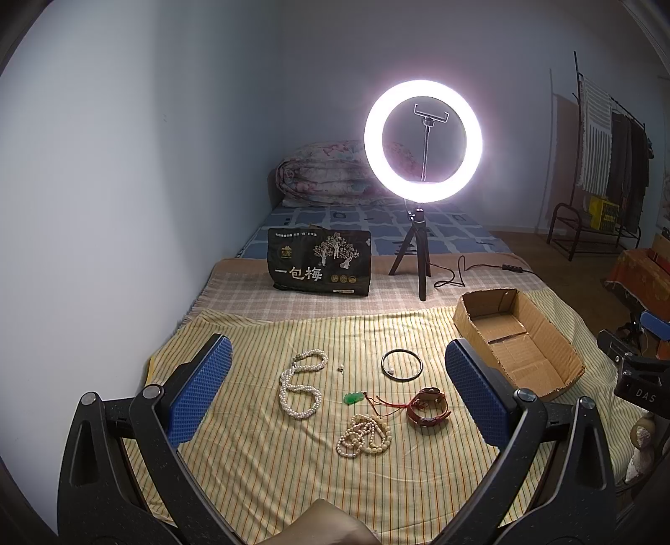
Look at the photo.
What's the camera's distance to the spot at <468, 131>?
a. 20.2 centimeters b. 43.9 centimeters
b. 43.9 centimeters
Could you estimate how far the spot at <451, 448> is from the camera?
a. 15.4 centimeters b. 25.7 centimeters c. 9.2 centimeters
b. 25.7 centimeters
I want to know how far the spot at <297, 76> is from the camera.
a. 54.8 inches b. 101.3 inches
a. 54.8 inches
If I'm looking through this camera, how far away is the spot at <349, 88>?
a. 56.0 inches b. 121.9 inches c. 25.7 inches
a. 56.0 inches
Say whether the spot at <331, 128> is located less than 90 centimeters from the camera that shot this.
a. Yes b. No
b. No
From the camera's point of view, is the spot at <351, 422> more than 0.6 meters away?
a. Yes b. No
b. No
